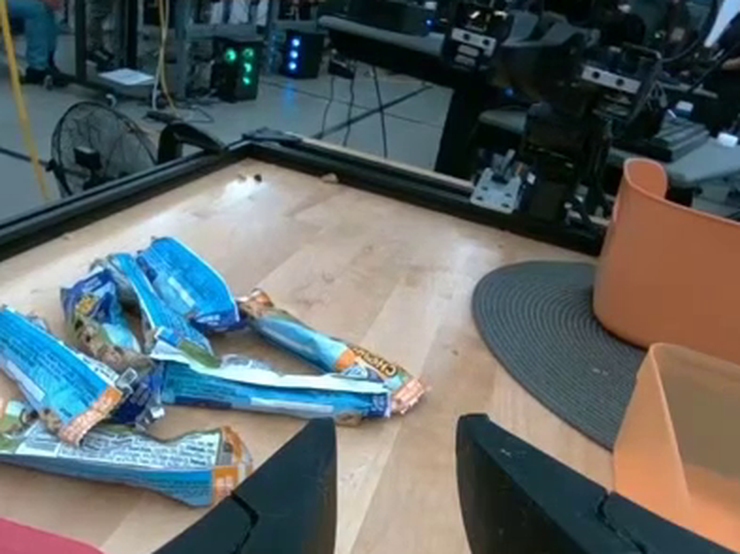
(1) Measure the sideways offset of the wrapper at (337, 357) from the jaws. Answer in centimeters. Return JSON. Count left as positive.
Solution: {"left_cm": 1.0}
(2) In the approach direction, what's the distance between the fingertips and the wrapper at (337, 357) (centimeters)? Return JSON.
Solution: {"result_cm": 23.7}
